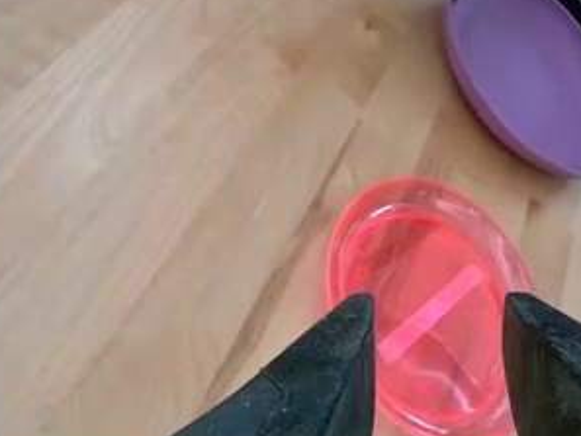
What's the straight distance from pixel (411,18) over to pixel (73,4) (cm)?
about 24.1 cm
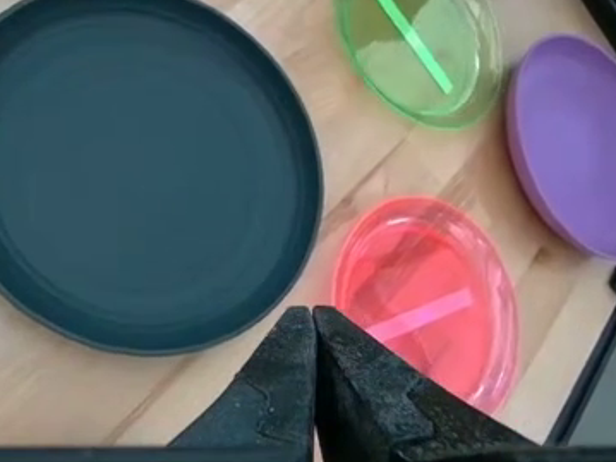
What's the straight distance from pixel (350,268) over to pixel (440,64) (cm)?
about 19.1 cm
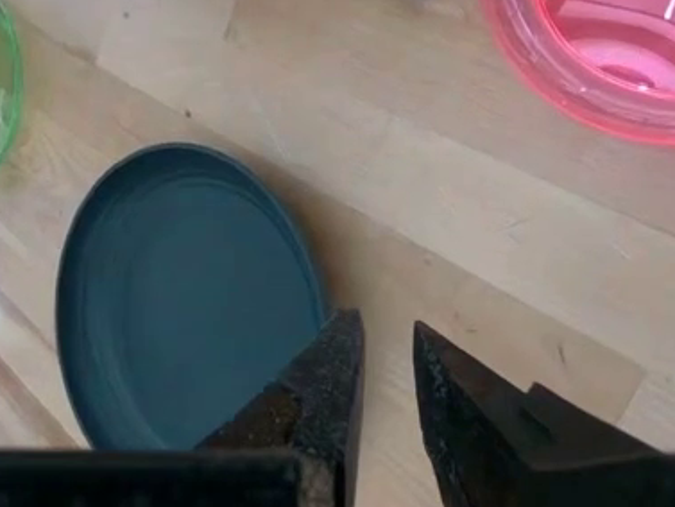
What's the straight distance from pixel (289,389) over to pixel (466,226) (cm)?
about 18.4 cm
